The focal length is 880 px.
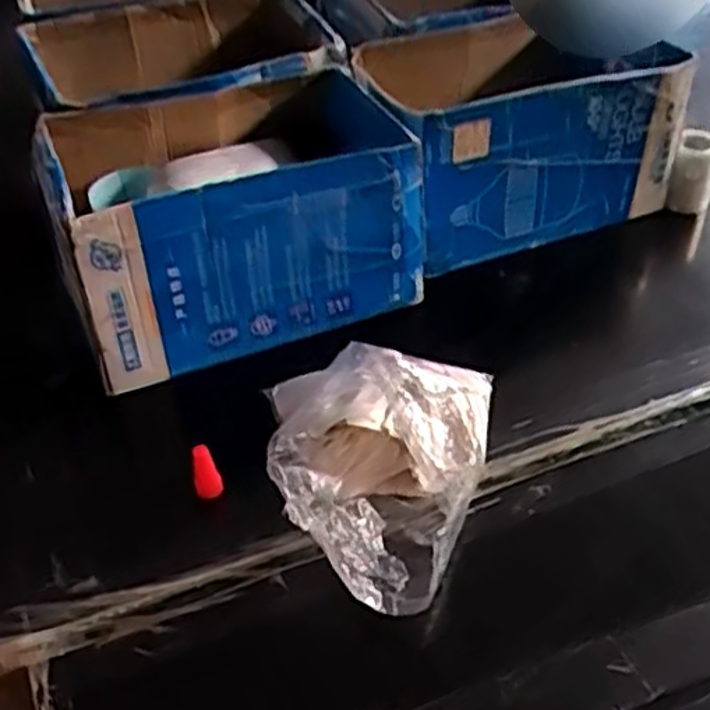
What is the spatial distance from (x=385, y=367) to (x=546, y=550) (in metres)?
0.169

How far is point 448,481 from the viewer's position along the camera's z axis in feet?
2.017

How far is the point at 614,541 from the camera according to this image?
0.571 metres

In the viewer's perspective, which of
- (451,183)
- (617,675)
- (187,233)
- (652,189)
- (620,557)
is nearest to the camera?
(617,675)

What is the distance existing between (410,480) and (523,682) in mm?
157

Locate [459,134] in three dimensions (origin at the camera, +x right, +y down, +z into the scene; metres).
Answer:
(0.087, -0.183, 0.734)

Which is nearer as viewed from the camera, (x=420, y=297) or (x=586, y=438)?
(x=586, y=438)

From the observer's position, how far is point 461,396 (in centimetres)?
62.9

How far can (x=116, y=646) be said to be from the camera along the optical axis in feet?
1.763

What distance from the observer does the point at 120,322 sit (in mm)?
666

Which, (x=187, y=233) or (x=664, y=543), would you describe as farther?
(x=187, y=233)

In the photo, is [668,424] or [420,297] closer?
[668,424]

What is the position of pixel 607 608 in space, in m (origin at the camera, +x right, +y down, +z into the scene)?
(0.156, 0.157, 0.535)

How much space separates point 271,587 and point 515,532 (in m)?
0.165

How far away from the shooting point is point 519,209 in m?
0.801

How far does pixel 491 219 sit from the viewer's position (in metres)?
0.795

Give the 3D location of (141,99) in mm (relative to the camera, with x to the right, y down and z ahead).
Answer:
(-171, -205, 731)

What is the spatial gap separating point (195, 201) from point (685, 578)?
0.412 metres

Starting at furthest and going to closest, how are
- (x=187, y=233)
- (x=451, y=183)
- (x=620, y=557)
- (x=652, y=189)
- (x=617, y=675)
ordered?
(x=652, y=189)
(x=451, y=183)
(x=187, y=233)
(x=620, y=557)
(x=617, y=675)

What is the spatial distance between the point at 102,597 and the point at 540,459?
309mm

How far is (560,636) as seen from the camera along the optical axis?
52.2 centimetres

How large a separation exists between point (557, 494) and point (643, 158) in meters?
0.376

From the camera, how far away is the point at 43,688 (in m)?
0.519
